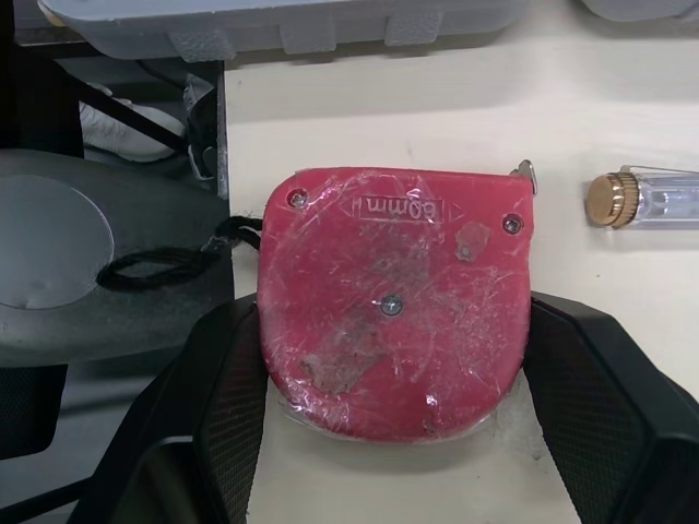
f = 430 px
Q1. How much distance separates the camera from the red tape measure at (393, 294)?
A1. 0.085 meters.

Q2. Distance from camera: which is greater, the surface at (506, 273) or the surface at (455, 49)?
A2. The surface at (455, 49).

Q3. is the surface at (496, 432) further away than 0.06 meters from cam
A3. Yes.

Q4. Camera-to-surface at (299, 437) range?
A4. 0.096 meters.

Q5. Give me the range from the camera to the surface at (495, 318).
A5. 0.084 meters.

Q6. quick q: the surface at (614, 216) under 0.06 meters from the cam?
A6. No.

Q7. How far back from the lens is the surface at (392, 268)?
A7. 0.086 meters.

